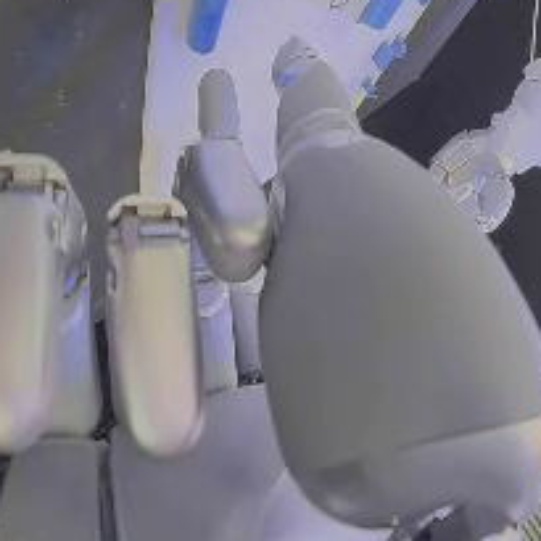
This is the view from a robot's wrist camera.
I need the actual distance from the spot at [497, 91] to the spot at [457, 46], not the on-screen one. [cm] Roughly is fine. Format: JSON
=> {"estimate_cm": 13}
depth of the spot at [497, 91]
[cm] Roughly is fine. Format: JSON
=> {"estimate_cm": 68}
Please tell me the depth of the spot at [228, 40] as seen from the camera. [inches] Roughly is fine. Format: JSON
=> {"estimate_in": 7}
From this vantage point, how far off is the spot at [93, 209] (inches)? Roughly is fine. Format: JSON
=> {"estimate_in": 9}
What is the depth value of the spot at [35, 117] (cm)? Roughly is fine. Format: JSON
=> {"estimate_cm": 12}
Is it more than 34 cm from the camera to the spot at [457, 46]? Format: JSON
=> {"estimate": true}
